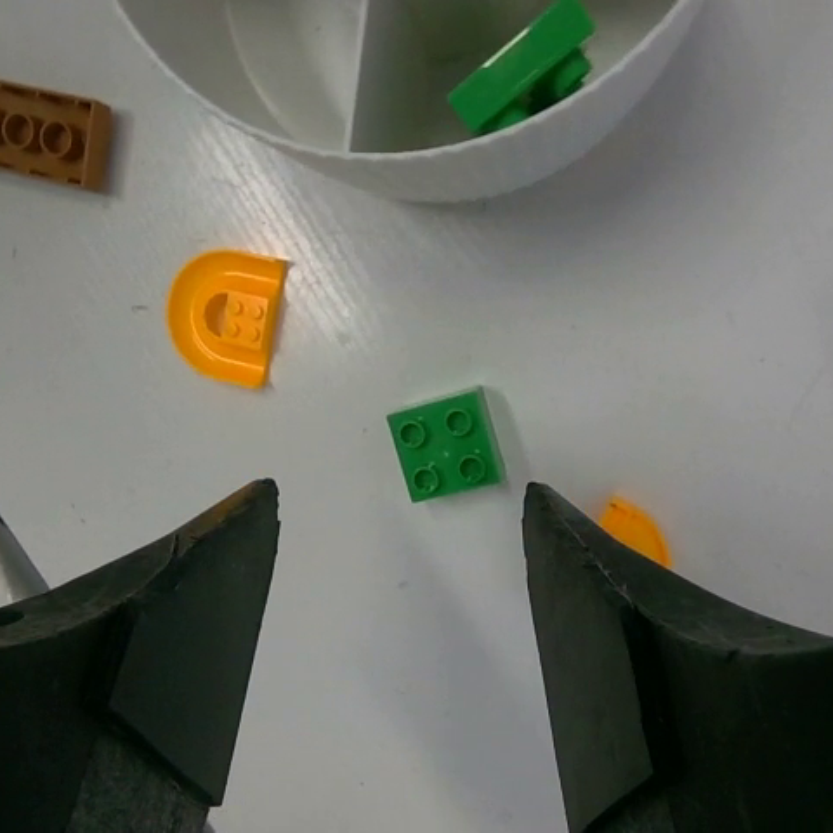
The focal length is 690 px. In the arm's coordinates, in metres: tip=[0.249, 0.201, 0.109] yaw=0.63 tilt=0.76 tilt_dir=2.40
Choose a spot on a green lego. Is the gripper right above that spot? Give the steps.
Green lego: at (445, 441)
Spot straight below the gripper: (455, 436)
Offset right in the image ≈ -0.003 m
Offset up in the image ≈ -0.003 m
Image right, in the arm's axes = (cos(yaw), sin(yaw)) = (cos(0.63), sin(0.63)) = (0.808, 0.589)
Image up, in the arm's axes = (-sin(yaw), cos(yaw)) = (-0.589, 0.808)
Move = offset right × image right + offset up × image up = -0.003 × (0.808, 0.589) + (-0.003) × (-0.589, 0.808) = (-0.001, -0.004) m
Goal = tip + move = (0.249, 0.201) + (-0.001, -0.004) = (0.248, 0.197) m
Length of the move = √((-0.001)² + (-0.004)²) = 0.004 m
Lined up (within 0.02 m)? 0.004 < 0.02, so yes
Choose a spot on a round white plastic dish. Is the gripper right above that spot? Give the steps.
Round white plastic dish: at (271, 85)
Spot straight below the gripper: (455, 436)
Offset right in the image ≈ -0.058 m
Offset up in the image ≈ 0.111 m
Image right, in the arm's axes = (cos(yaw), sin(yaw)) = (cos(0.63), sin(0.63)) = (0.808, 0.589)
Image up, in the arm's axes = (-sin(yaw), cos(yaw)) = (-0.589, 0.808)
Move = offset right × image right + offset up × image up = -0.058 × (0.808, 0.589) + 0.111 × (-0.589, 0.808) = (-0.112, 0.056) m
Goal = tip + move = (0.249, 0.201) + (-0.112, 0.056) = (0.137, 0.257) m
Length of the move = √((-0.112)² + 0.056²) = 0.125 m
Lined up (within 0.02 m)? 0.125 ≥ 0.02, so no
